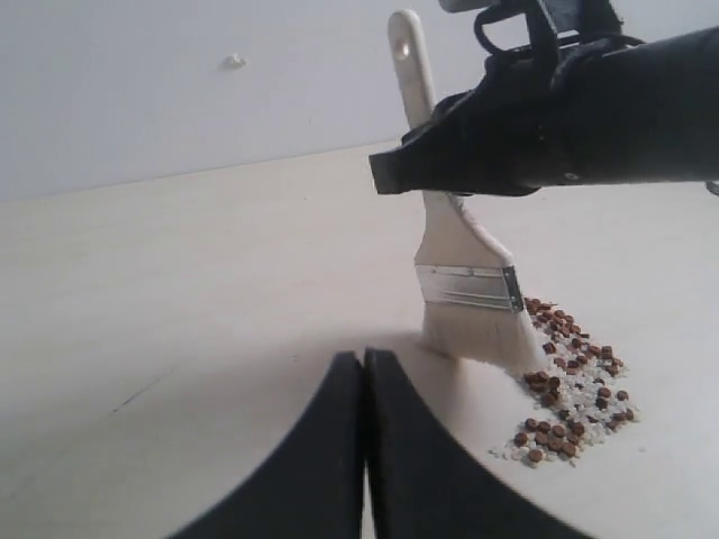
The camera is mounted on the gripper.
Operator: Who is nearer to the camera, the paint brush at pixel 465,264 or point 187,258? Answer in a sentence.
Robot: Of the paint brush at pixel 465,264 and point 187,258, the one in front from the camera's view is the paint brush at pixel 465,264.
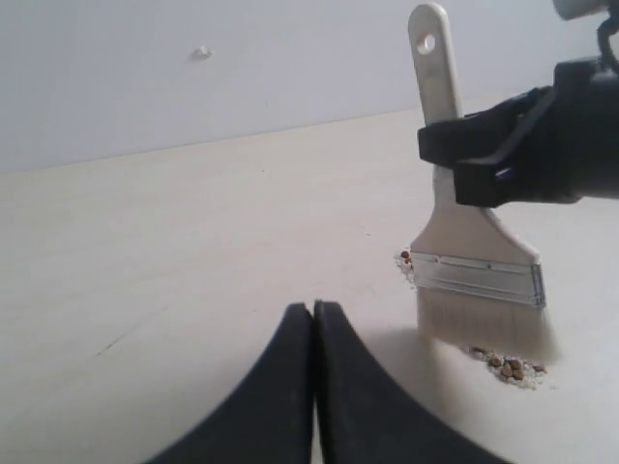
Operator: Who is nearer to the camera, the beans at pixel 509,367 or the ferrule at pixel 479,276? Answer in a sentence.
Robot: Of the beans at pixel 509,367 and the ferrule at pixel 479,276, the one in front from the camera's view is the ferrule.
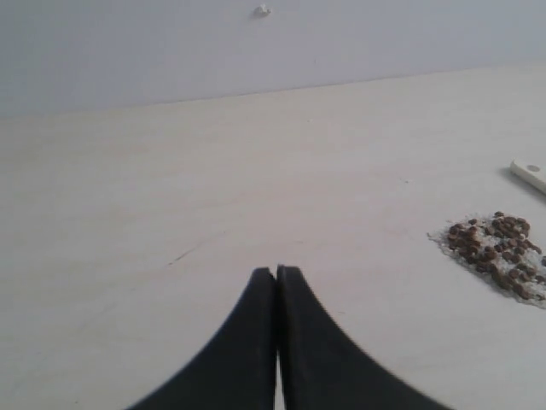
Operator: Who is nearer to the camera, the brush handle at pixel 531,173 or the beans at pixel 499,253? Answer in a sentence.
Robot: Of the brush handle at pixel 531,173 and the beans at pixel 499,253, the one in front from the camera's view is the beans.
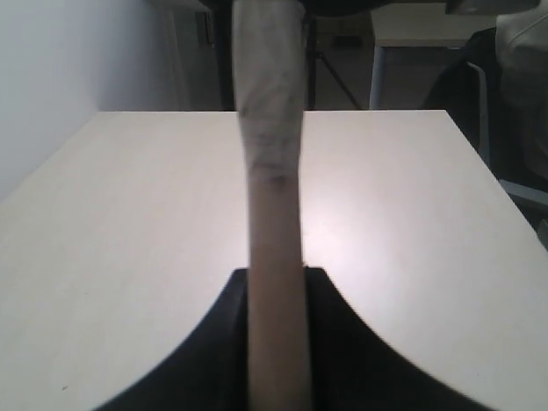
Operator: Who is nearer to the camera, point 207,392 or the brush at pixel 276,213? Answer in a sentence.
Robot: Of point 207,392 and the brush at pixel 276,213, the one in front from the camera's view is point 207,392.
